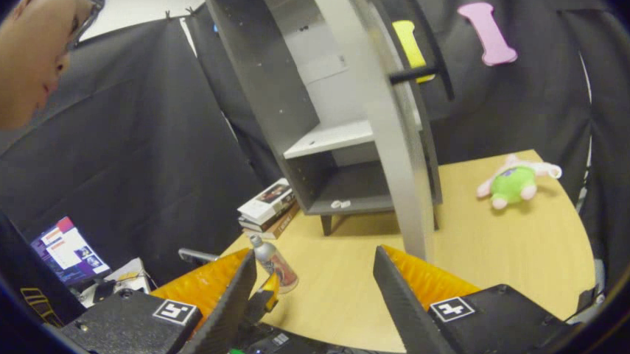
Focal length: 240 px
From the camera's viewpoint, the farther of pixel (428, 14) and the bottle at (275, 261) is pixel (428, 14).
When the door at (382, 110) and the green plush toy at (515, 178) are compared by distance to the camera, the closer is the door.
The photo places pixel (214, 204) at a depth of one hundred one centimetres.
